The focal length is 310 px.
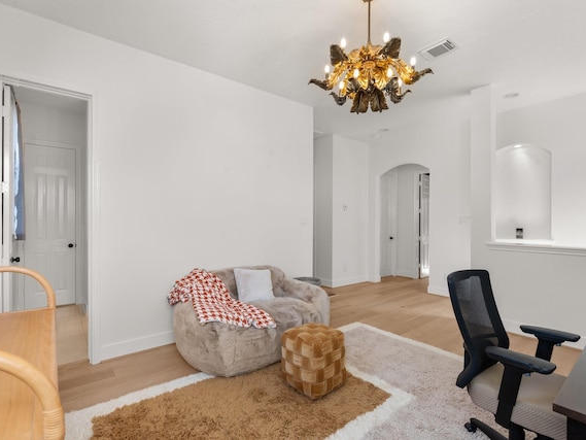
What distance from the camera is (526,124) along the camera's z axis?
427 centimetres

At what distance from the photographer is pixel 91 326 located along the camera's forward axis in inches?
106

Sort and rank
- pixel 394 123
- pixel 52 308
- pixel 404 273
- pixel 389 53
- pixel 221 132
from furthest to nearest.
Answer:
1. pixel 404 273
2. pixel 394 123
3. pixel 221 132
4. pixel 389 53
5. pixel 52 308

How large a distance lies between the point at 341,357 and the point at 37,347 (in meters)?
1.87

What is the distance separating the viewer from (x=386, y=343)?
3.08m

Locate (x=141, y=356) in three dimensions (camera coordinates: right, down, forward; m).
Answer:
(-1.41, 1.26, 2.83)

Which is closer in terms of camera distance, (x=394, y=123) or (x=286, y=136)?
(x=286, y=136)

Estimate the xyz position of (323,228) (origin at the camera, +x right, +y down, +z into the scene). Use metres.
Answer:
(0.59, 0.16, 5.82)

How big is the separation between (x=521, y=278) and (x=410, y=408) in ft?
7.94

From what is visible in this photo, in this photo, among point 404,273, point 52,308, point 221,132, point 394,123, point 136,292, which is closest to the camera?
point 52,308

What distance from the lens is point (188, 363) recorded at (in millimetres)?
2620

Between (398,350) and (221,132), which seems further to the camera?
(221,132)

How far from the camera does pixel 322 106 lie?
4373mm

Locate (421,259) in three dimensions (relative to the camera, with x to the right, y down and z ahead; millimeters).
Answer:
(2838, 862, 6745)

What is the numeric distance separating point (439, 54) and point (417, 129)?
2.65m

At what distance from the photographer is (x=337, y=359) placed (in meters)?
2.21

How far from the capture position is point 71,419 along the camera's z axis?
6.22 ft

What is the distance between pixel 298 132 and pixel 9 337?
12.3ft

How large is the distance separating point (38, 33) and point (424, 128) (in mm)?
5203

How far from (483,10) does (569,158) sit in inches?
108

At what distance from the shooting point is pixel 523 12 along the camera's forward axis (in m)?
2.35

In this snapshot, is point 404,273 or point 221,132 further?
point 404,273

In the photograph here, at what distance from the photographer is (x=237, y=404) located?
2063mm
